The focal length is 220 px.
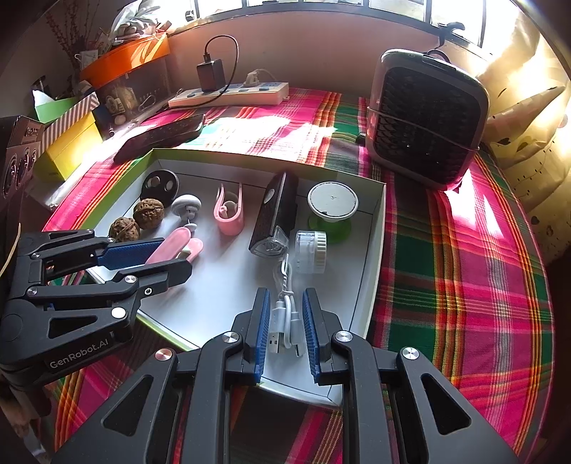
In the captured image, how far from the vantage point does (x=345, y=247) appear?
0.156 metres

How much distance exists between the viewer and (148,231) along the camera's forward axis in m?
0.175

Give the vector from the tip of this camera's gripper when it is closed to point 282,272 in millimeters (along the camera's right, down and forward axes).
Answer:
(-2, -17, 3)

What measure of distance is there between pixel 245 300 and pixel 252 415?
0.248ft

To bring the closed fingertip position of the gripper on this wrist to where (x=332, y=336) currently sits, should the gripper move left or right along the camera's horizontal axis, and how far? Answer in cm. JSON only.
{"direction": "right", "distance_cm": 1.8}

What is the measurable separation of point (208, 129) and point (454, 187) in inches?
13.01

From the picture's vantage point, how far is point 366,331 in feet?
0.295

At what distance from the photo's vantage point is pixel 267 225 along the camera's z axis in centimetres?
14.0

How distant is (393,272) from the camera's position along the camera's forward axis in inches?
5.72

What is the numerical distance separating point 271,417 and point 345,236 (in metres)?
0.133

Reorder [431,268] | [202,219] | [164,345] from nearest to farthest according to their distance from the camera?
[164,345] → [431,268] → [202,219]

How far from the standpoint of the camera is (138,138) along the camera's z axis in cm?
29.0

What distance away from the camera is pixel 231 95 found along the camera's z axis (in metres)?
0.331

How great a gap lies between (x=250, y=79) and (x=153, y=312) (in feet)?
1.348

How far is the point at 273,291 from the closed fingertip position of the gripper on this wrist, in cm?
1.4

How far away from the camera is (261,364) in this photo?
0.235 feet

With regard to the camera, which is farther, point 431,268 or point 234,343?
point 431,268

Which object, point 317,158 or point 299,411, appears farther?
point 317,158

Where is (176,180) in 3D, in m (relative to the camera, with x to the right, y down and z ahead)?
(-0.101, -0.056, 0.184)

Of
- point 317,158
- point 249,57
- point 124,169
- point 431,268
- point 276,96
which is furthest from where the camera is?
point 249,57

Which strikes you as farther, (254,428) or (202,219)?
(202,219)

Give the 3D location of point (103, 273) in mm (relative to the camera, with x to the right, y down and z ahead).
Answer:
(-166, 31, 150)

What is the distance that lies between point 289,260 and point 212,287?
0.185ft

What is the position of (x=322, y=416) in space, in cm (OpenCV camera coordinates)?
(2.2, 10.1, 9.5)

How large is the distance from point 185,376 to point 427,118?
0.777 ft

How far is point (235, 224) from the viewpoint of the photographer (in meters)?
0.159

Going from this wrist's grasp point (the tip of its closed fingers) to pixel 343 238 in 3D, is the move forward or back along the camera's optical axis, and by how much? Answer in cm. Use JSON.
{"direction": "forward", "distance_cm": 3.0}
